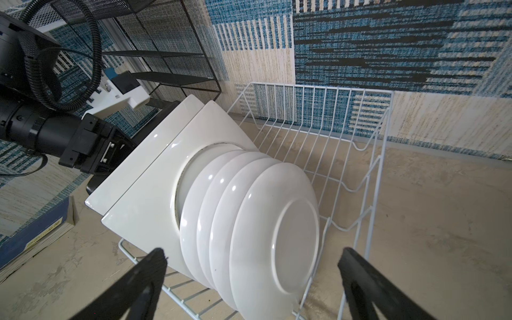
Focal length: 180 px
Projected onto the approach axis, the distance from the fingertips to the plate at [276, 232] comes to 0.087m.
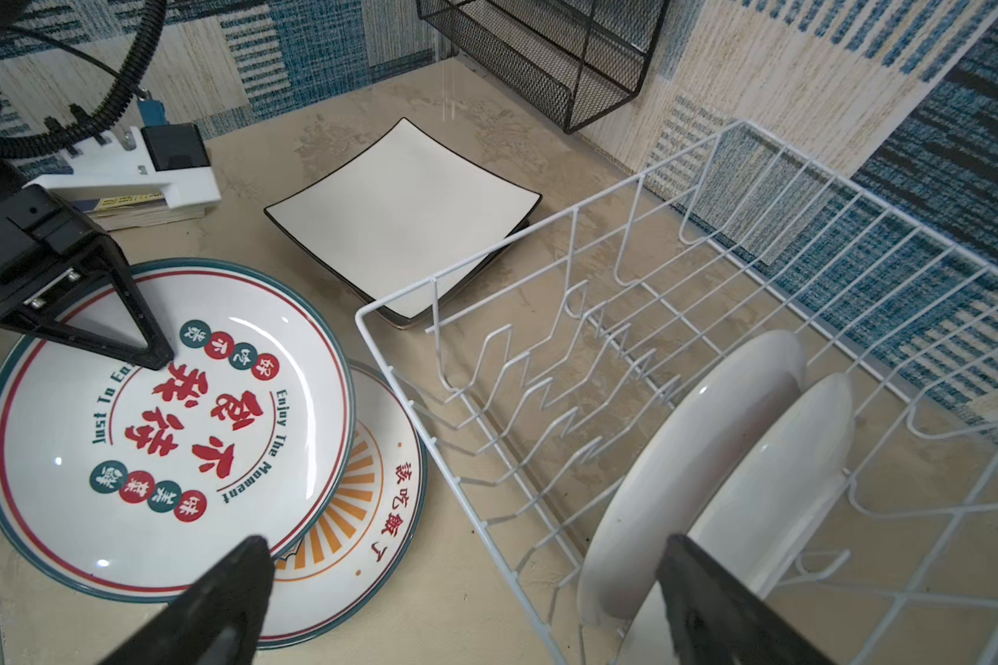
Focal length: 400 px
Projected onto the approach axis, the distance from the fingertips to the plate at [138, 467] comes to 0.136m.
